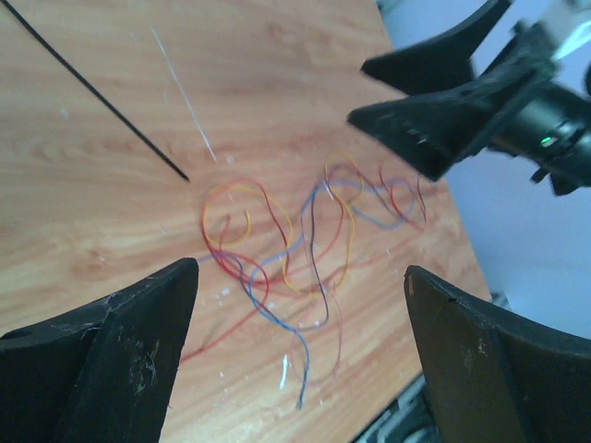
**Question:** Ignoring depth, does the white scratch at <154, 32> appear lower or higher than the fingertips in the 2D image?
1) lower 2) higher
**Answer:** 2

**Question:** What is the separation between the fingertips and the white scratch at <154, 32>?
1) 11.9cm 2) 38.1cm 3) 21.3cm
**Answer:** 2

